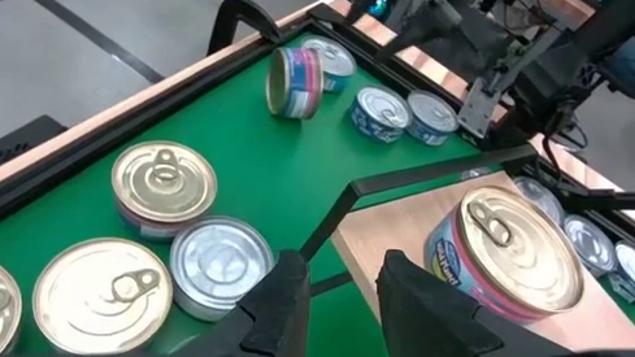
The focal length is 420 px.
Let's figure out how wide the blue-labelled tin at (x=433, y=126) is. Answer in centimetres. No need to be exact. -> Around 7 cm.
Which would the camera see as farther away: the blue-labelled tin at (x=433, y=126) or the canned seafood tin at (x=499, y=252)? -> The blue-labelled tin.
